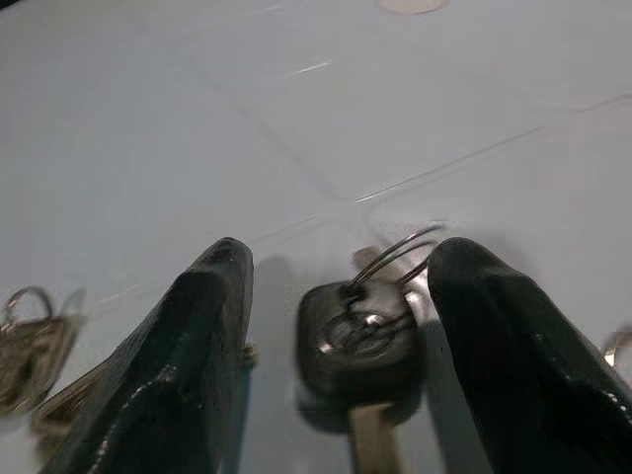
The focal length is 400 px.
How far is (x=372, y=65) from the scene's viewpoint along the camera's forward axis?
213mm

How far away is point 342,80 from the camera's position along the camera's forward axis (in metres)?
0.20

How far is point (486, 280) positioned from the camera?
0.253 feet

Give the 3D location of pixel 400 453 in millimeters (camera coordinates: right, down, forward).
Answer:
(18, 47, 84)

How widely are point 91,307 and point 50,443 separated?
1.64 inches

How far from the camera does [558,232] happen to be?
123 mm

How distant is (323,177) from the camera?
154 mm

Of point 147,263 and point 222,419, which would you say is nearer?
point 222,419

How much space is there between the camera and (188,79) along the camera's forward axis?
0.746ft

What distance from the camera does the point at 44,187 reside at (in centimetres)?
17.1

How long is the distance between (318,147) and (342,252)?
60 mm

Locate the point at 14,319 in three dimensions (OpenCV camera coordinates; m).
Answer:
(-0.094, 0.027, 0.122)

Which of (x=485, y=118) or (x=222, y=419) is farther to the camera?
(x=485, y=118)

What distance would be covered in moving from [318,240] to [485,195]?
60 mm

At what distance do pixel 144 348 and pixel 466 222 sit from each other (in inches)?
4.10

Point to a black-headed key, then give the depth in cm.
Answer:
(356, 346), 9.1 cm

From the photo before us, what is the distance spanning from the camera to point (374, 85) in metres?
0.20

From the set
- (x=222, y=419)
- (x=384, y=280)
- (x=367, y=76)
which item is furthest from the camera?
(x=367, y=76)
